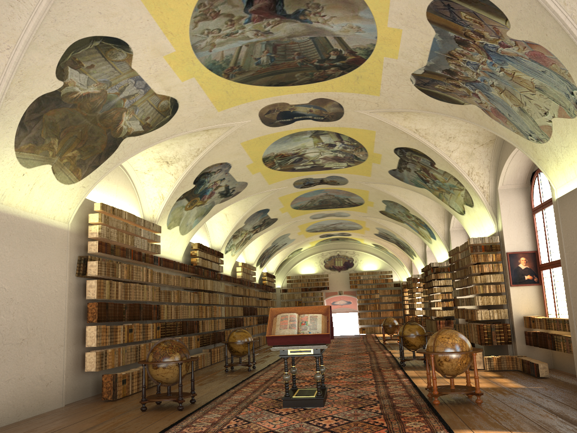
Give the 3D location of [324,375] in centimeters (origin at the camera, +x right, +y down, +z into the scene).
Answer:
(106, 434, 1459)

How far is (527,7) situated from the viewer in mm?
7576

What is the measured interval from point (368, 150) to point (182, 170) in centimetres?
634

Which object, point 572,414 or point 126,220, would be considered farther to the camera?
point 126,220

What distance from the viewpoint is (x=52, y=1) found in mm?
7725

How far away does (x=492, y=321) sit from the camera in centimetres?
1629

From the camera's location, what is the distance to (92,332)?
12.0m

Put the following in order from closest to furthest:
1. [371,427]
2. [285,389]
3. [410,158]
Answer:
1. [371,427]
2. [285,389]
3. [410,158]

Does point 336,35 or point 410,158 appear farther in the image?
point 410,158

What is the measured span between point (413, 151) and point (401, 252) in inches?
908

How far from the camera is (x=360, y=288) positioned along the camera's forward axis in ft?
132

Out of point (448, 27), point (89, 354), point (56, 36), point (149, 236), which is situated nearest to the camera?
point (56, 36)

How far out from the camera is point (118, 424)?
907 cm

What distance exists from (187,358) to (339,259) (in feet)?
102

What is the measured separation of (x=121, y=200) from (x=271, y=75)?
6.22m

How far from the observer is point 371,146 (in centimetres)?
1669

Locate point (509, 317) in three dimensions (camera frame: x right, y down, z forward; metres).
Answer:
(6.49, 2.67, 14.66)

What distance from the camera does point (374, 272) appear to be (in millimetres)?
39597

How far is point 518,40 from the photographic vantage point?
8.34 meters

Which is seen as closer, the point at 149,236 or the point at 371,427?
the point at 371,427

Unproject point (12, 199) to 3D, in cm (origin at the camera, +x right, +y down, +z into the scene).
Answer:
(-550, -54, 997)

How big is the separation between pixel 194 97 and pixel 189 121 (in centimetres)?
112

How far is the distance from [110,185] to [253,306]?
64.7 ft
